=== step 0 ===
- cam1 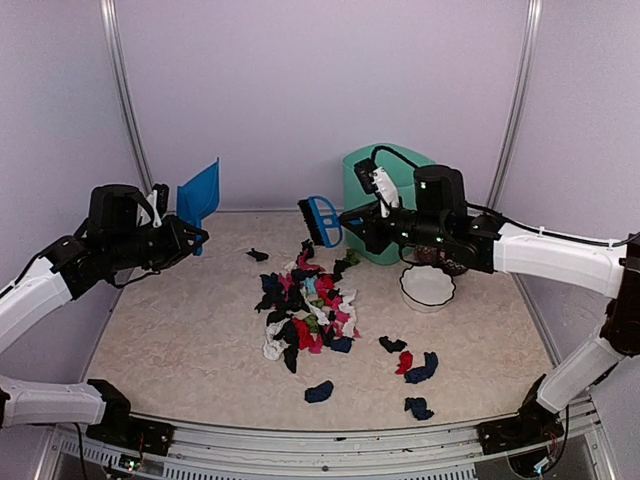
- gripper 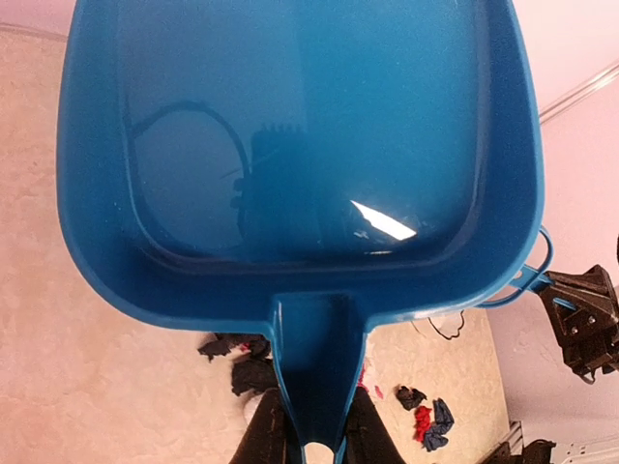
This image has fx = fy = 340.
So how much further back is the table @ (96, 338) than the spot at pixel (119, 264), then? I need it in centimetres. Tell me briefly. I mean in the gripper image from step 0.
Around 19.6 cm deeper.
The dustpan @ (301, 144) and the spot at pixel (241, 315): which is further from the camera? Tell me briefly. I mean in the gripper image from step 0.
The dustpan @ (301, 144) sits farther back.
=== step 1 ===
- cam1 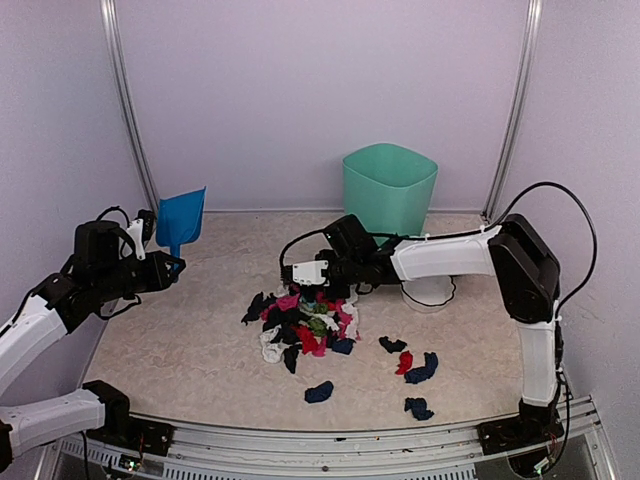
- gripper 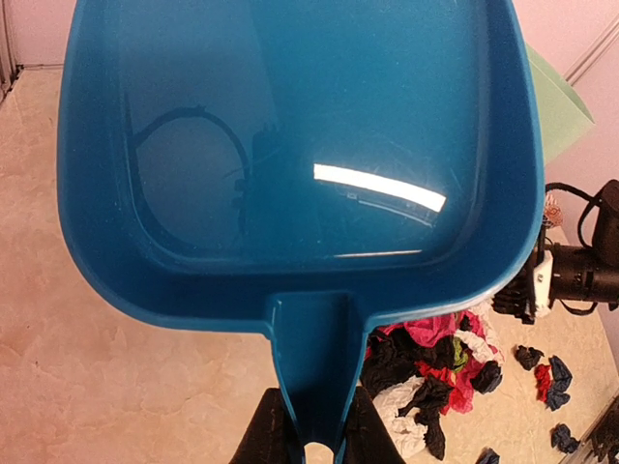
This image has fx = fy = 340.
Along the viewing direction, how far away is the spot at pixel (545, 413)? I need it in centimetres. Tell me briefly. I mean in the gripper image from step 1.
Close to 38.1 cm.
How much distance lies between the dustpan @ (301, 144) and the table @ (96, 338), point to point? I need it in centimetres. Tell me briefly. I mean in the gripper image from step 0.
approx 29.6 cm
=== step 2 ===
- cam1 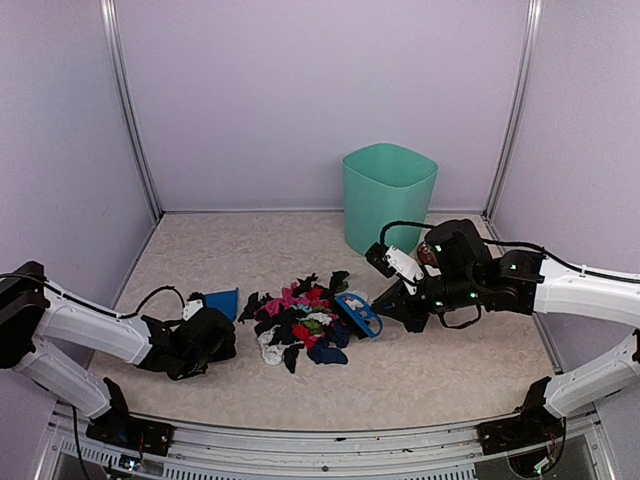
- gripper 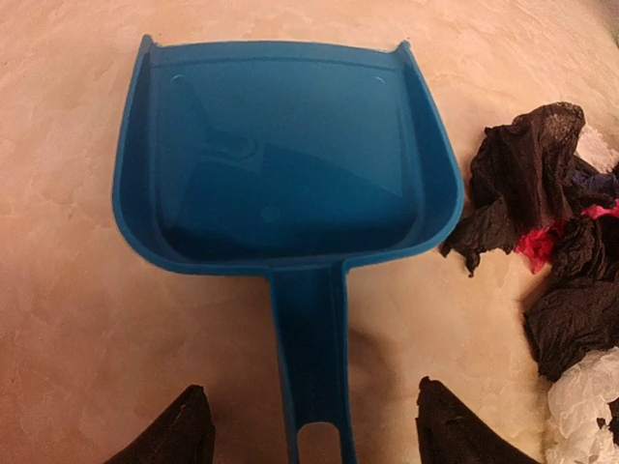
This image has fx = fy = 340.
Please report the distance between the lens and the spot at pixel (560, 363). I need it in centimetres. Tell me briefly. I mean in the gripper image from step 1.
Its depth is about 43.0 cm.
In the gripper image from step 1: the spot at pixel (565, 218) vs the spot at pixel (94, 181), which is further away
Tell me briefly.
It's the spot at pixel (565, 218).
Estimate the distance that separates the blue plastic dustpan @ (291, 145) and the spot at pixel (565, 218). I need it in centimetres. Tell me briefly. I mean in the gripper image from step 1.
I get 93.6 cm.
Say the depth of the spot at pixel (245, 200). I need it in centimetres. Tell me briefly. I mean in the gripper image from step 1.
I'd say 8.6 cm.
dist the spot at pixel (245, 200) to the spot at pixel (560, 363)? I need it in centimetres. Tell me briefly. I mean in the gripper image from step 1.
They're about 59.6 cm apart.
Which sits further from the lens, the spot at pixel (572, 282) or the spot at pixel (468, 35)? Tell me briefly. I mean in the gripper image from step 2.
My answer is the spot at pixel (468, 35).
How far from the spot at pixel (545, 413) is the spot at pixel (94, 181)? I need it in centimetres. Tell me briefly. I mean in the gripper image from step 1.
I get 58.9 cm.
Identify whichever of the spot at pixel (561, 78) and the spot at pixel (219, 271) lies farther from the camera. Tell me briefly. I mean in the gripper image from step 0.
I'd go with the spot at pixel (561, 78).
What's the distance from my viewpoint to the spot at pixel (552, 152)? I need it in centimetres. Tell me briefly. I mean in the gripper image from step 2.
The camera is 11.2 cm from the spot at pixel (552, 152).
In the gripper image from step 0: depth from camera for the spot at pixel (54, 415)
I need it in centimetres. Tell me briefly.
The camera is 21.1 cm from the spot at pixel (54, 415).
